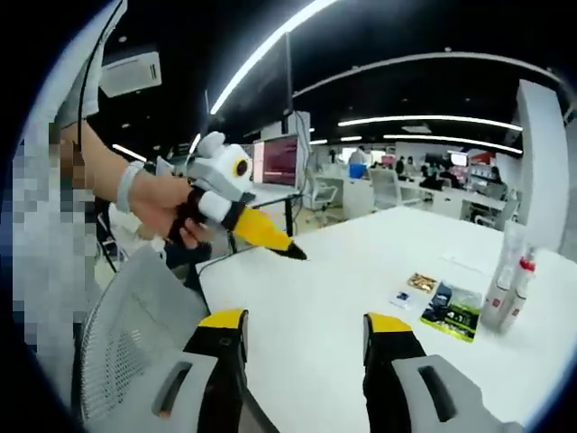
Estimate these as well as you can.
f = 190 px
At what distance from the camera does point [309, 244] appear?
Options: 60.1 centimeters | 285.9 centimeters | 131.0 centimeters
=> 60.1 centimeters
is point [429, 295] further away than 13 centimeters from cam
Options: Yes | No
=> Yes
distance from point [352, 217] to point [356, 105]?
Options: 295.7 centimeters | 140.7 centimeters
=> 295.7 centimeters
